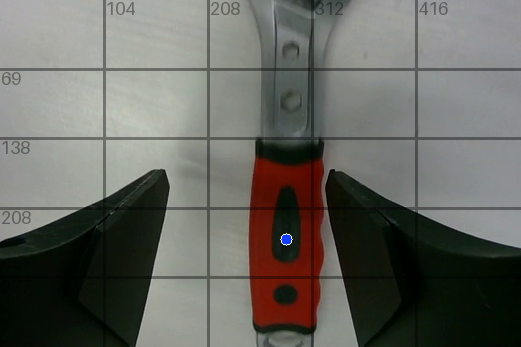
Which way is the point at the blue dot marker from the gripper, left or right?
right
